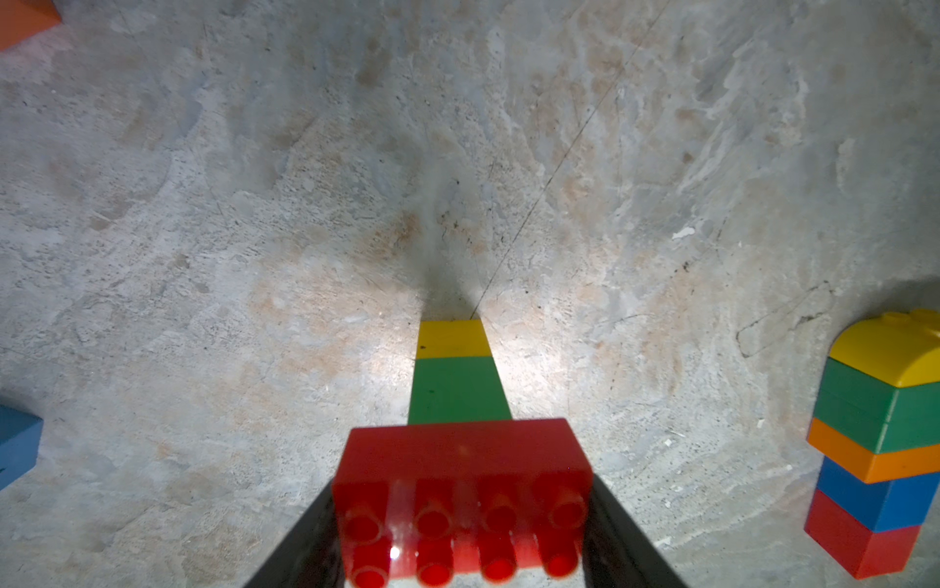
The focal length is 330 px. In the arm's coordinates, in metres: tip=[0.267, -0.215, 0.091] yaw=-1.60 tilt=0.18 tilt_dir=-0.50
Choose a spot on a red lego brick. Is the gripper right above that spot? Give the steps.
Red lego brick: at (455, 497)
Spot straight below the gripper: (464, 487)
Gap right in the picture ≈ -0.003 m
Gap up in the picture ≈ 0.009 m (measured parallel to the ground, though from here the point appears below the landing spot)
Picture right, in the arm's axes = (cos(yaw), sin(yaw)) = (cos(-1.60), sin(-1.60)) = (-0.029, -1.000)
Picture up, in the arm's axes = (-sin(yaw), cos(yaw)) = (1.000, -0.029)
Move = gap right × picture right + gap up × picture up = -0.003 × (-0.029, -1.000) + 0.009 × (1.000, -0.029) = (0.009, 0.003) m
Goal = tip + move = (0.267, -0.215) + (0.009, 0.003) = (0.276, -0.212) m
Length of the move = √(0.009² + 0.003²) = 0.009 m
Lined up (within 0.02 m)? 0.009 < 0.02, so yes
